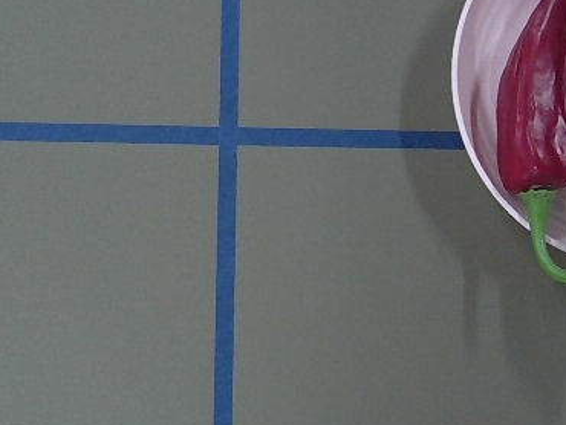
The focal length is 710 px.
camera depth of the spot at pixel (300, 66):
39.1 centimeters
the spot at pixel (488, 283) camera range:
38.6 centimeters
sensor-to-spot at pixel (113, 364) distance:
38.4 centimeters
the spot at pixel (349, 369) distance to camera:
38.4 centimeters
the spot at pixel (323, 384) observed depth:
38.4 centimeters
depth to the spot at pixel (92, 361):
38.5 centimeters
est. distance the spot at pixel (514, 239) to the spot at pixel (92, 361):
23.9 centimeters
